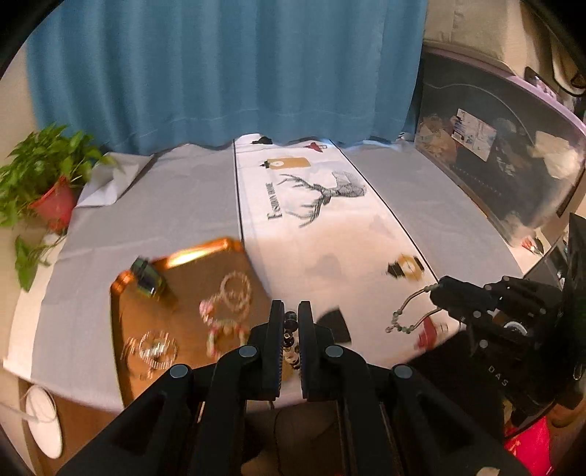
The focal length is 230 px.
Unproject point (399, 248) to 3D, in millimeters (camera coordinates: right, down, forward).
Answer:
(204, 0, 391)

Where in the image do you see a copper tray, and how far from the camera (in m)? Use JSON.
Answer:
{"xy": [190, 282], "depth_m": 0.327}

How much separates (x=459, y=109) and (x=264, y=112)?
61.3cm

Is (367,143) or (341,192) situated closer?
(341,192)

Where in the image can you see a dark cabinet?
(505, 154)

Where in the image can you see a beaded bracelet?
(290, 339)

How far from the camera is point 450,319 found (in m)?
0.291

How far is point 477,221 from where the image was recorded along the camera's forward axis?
1.509 ft

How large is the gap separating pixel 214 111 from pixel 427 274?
2.121 ft

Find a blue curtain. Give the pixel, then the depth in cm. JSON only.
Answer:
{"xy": [227, 73], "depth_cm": 45.8}

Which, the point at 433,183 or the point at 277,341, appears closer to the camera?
the point at 277,341

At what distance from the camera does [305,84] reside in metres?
0.499

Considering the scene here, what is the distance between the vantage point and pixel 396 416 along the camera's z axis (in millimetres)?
53

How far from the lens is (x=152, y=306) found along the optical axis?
29.4cm

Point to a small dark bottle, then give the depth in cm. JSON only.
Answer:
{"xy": [148, 280], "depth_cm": 28.2}

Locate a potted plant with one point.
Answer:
[48,198]

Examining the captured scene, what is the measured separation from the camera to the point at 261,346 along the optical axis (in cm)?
9.1

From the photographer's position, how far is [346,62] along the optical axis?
0.447 meters

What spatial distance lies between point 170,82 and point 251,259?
22.30 inches

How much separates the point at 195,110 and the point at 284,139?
0.935 feet

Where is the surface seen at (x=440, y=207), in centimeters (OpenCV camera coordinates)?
(38.8, -10.8, 48.7)

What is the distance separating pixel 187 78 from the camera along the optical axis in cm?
44.6

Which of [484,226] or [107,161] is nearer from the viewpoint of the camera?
[107,161]
